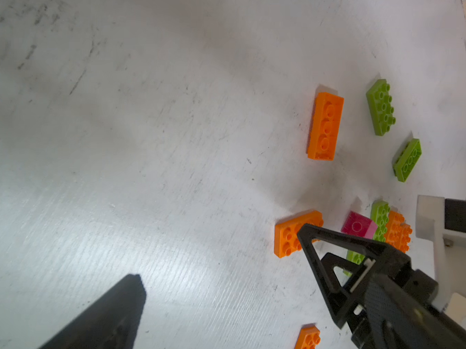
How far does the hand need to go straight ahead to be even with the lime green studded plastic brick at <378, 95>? around 8.8 inches
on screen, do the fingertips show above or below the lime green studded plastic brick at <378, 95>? below
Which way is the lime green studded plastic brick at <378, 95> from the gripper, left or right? right
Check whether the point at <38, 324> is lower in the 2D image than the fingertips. yes
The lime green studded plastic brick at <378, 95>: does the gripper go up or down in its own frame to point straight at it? up
